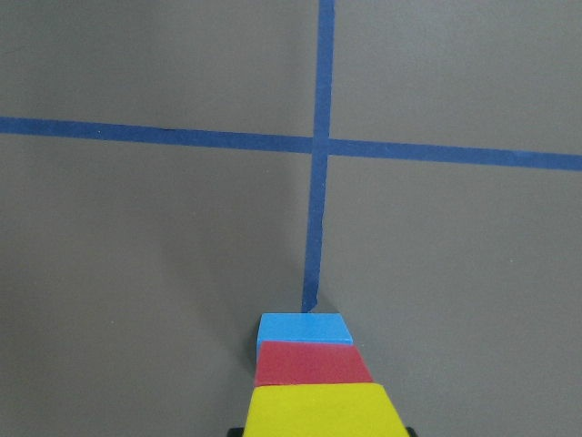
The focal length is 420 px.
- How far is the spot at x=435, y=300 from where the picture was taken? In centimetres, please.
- 26.9 cm.
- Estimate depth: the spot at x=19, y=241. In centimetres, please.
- 26.1 cm.
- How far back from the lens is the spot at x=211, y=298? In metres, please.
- 0.266 m.
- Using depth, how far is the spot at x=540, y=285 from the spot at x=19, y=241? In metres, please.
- 0.330 m.
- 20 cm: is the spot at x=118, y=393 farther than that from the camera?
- Yes.
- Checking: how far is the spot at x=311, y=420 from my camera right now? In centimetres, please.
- 14.3 cm.
